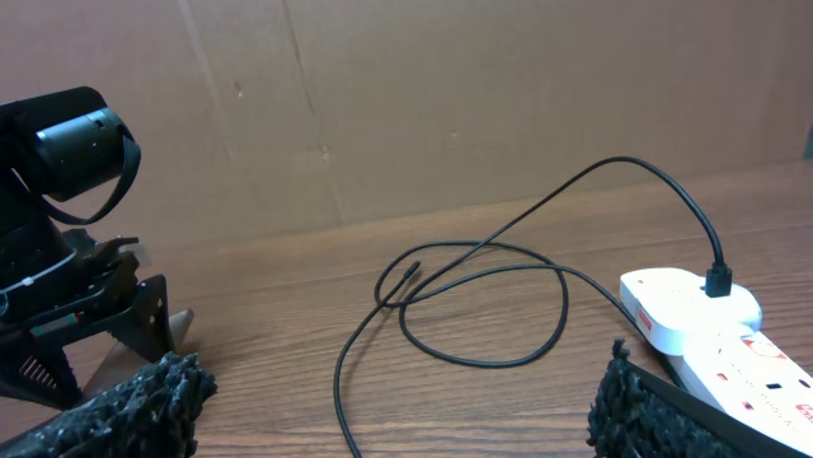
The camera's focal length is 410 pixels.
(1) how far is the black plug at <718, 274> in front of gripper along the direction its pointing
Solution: Around 0.171 meters to go.
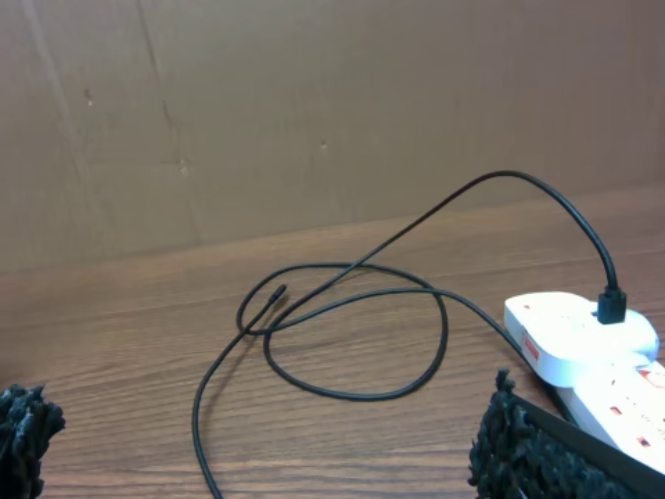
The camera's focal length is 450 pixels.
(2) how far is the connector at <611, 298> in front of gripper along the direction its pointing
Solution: Around 0.171 meters to go.
